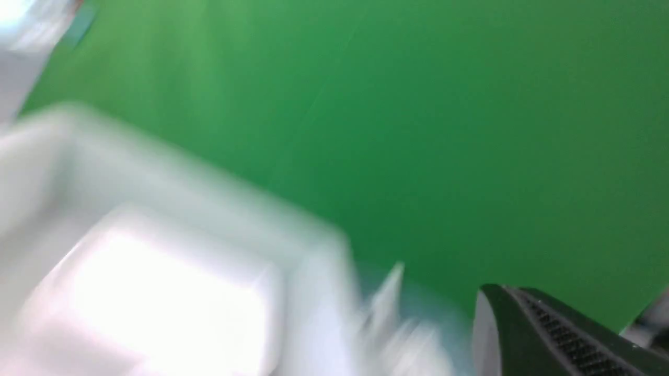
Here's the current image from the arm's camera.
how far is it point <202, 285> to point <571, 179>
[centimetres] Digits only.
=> 54.4
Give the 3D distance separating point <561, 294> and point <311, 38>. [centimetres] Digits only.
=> 57.1
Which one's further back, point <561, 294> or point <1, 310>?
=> point <561, 294>
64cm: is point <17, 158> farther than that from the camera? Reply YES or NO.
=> NO.
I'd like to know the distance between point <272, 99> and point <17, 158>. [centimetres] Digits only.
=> 29.9
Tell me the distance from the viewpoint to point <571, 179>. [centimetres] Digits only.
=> 70.3
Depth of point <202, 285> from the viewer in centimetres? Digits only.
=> 59.0
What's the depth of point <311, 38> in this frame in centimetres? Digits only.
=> 61.7
